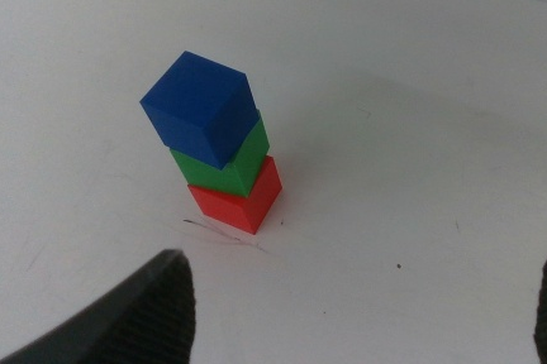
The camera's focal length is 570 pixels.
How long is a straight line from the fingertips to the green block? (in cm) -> 31.1 centimeters.
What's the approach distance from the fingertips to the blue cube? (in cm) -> 24.4 centimeters.
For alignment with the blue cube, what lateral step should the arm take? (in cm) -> Left by 9.4 centimeters.
